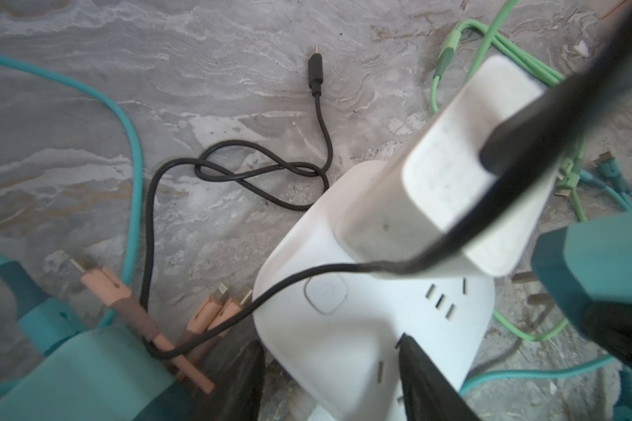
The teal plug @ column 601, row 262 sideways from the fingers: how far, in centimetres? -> 9.6 centimetres to the right
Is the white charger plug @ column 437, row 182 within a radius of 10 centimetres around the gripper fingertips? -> yes
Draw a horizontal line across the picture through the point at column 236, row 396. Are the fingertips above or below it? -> above
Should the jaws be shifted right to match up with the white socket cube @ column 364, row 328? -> yes
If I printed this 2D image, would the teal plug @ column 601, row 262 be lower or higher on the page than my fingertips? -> higher
